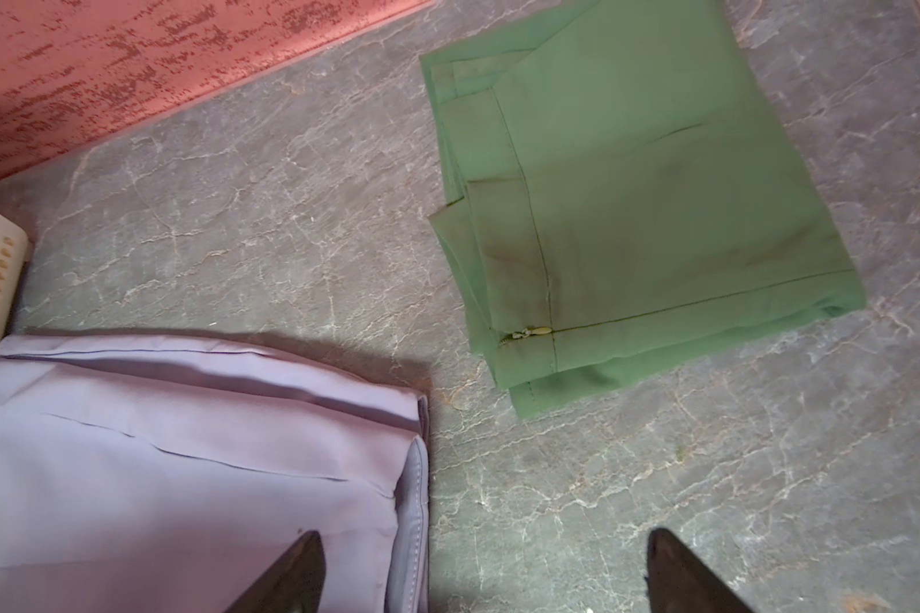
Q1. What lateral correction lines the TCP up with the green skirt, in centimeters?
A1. right by 8.0

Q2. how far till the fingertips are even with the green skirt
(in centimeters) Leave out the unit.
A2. 17.4

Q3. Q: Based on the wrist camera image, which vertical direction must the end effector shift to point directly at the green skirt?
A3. up

